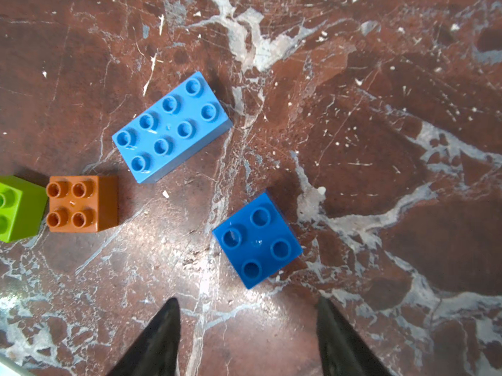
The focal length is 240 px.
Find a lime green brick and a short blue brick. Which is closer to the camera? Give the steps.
Lime green brick: pixel (5, 212), depth ≈ 14.9 cm
Short blue brick: pixel (258, 242), depth ≈ 11.5 cm
Comparison: 11.5 < 14.9
Answer: short blue brick
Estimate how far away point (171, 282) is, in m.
0.156
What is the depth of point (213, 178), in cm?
15.4
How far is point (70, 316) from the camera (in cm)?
16.2
